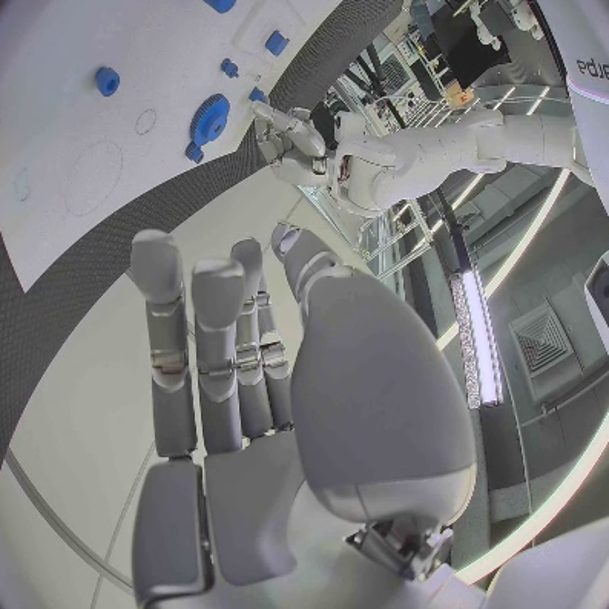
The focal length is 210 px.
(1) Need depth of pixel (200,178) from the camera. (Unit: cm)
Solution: 34.1
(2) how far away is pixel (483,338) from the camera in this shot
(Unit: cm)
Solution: 49.1
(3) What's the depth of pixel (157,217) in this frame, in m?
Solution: 0.285
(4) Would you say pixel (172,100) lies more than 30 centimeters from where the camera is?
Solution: No.
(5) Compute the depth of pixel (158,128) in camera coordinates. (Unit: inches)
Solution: 6.0
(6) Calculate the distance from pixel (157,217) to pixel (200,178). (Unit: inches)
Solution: 4.1
